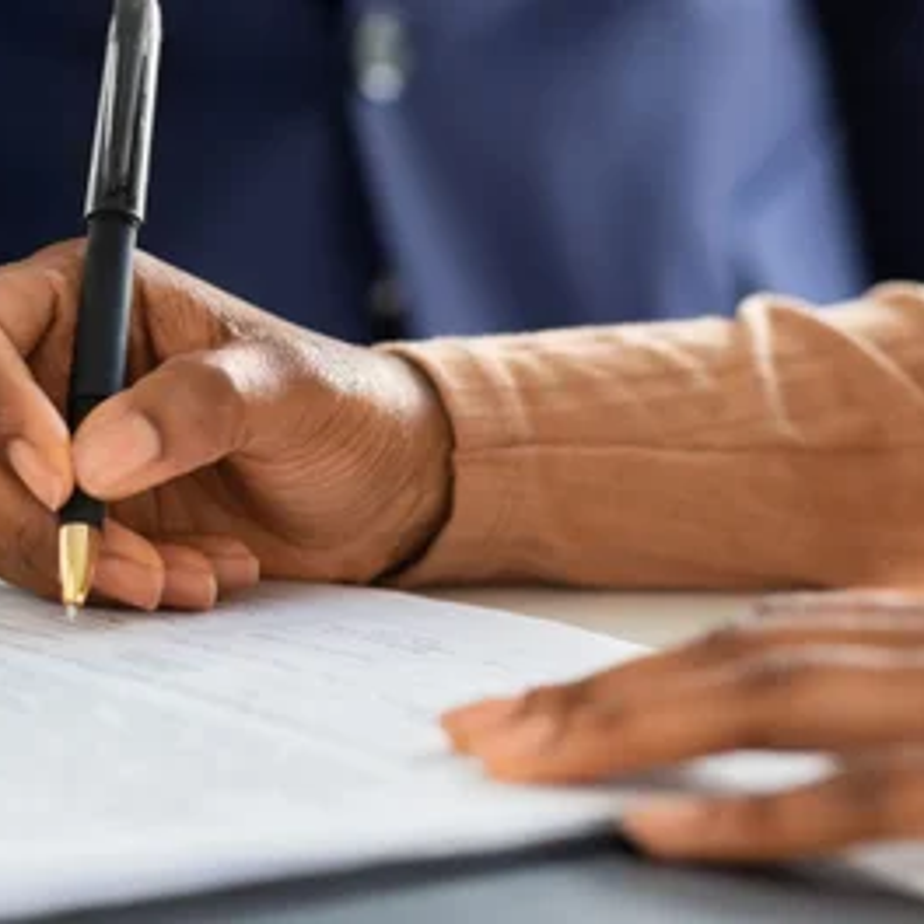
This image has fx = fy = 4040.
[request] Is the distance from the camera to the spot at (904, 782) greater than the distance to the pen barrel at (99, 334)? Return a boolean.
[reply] false
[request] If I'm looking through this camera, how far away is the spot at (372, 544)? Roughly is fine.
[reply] The depth is 98 cm.
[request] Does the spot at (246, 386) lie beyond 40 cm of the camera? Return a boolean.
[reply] true
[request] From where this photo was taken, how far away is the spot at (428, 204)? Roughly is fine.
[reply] Close to 133 cm.
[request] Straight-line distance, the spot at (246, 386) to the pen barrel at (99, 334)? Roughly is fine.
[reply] I'd say 4 cm.
